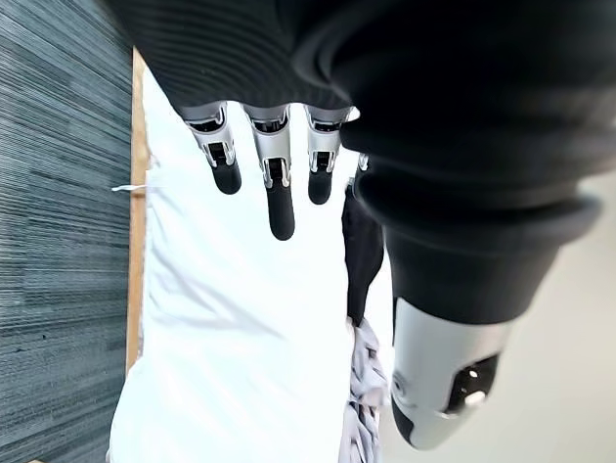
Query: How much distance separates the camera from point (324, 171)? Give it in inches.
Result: About 6.6 in.
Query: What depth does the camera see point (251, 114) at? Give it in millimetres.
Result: About 121 mm.
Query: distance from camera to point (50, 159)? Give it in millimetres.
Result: About 836 mm.
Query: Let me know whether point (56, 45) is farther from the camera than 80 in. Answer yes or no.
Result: No.
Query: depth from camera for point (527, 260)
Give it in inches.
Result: About 2.7 in.
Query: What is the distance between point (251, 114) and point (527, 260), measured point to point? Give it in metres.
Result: About 0.102 m.
